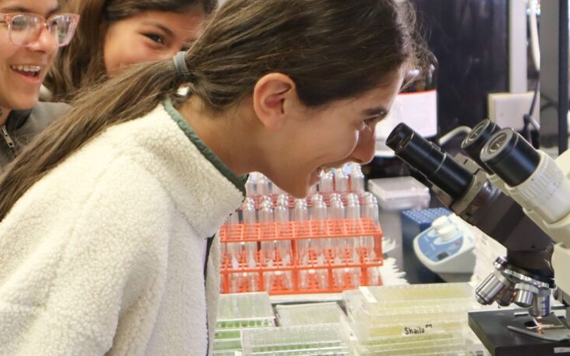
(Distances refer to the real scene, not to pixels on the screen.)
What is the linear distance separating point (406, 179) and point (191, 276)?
2280 mm

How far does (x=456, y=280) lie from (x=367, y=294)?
50 centimetres

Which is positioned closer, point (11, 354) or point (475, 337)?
point (11, 354)

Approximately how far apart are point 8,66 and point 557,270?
1.01 metres

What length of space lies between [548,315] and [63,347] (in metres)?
0.69

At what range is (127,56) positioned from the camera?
75.0 inches

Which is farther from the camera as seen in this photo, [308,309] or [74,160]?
[308,309]

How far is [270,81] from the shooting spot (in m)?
1.02

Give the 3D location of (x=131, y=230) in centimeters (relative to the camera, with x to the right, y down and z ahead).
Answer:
(-16, 6, 91)

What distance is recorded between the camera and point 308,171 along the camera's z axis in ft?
3.58

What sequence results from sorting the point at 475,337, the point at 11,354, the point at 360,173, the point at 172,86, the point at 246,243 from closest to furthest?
1. the point at 11,354
2. the point at 172,86
3. the point at 475,337
4. the point at 246,243
5. the point at 360,173

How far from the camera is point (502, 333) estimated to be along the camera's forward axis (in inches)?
48.8

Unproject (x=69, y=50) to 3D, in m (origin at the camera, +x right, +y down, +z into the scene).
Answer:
(-0.50, -0.30, 2.00)

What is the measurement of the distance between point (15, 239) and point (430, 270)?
56.8 inches

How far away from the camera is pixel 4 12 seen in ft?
5.02

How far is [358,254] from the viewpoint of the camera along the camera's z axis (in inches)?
84.4

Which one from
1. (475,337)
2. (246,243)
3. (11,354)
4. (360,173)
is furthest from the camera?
(360,173)

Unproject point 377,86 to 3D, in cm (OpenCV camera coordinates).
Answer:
(11, -11, 107)

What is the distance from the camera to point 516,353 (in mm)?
1192

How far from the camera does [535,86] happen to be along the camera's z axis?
360cm

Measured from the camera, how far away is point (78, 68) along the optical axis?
6.59 feet

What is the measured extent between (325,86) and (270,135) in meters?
0.09

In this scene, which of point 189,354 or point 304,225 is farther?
point 304,225
